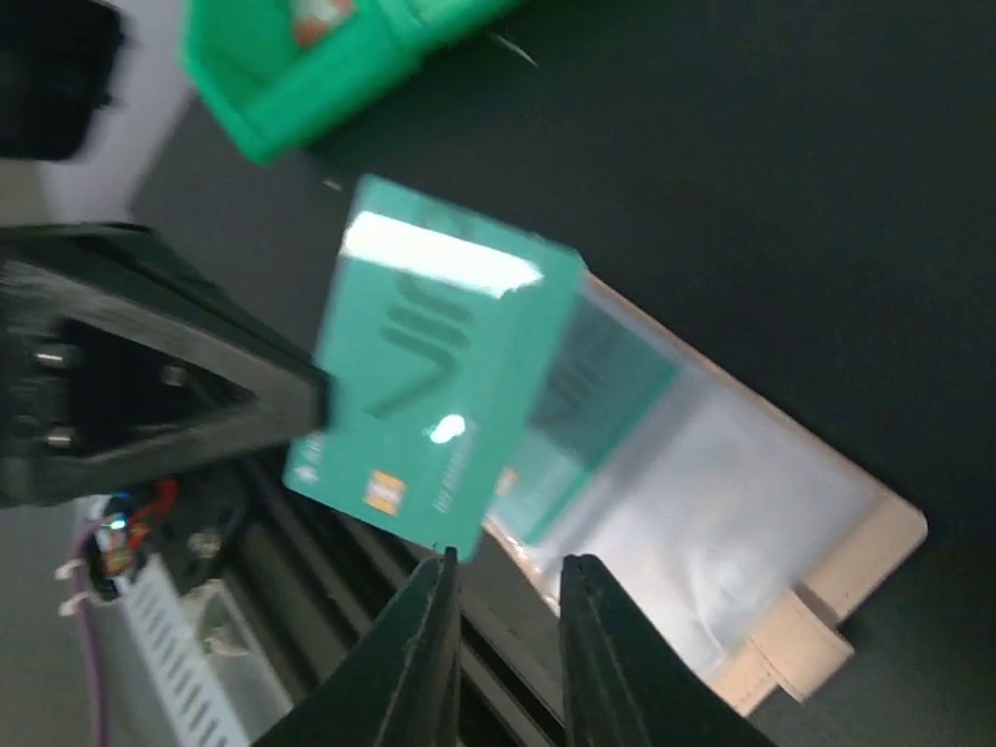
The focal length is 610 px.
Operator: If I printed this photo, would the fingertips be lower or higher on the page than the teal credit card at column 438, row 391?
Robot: lower
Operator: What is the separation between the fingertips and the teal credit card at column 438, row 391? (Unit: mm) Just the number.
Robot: 61
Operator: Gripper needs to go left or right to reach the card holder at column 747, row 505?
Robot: right
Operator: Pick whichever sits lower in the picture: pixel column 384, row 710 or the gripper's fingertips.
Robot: pixel column 384, row 710
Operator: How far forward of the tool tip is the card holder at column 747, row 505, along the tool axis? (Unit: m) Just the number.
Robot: 0.083
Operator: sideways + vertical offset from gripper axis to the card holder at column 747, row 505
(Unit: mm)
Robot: right: 76; down: 48
